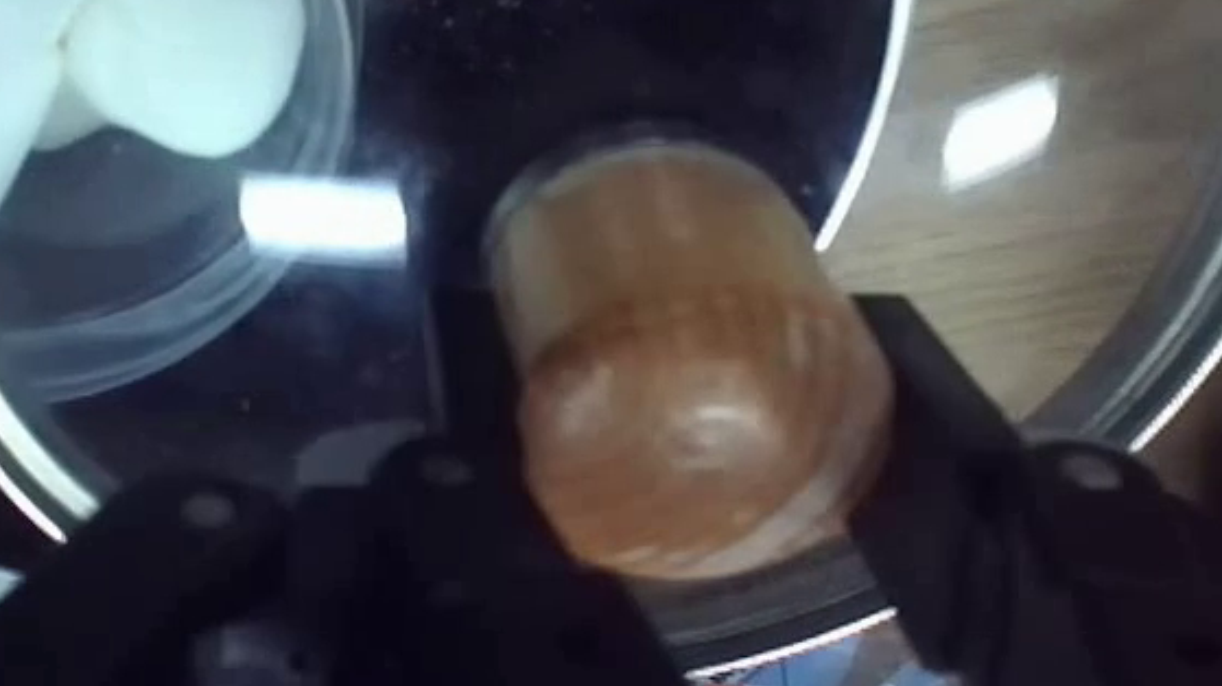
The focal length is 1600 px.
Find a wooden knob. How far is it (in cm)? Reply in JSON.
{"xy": [705, 407], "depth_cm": 14.7}
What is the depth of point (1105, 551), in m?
0.11
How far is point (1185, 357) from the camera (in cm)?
20.2
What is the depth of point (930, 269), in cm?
32.5
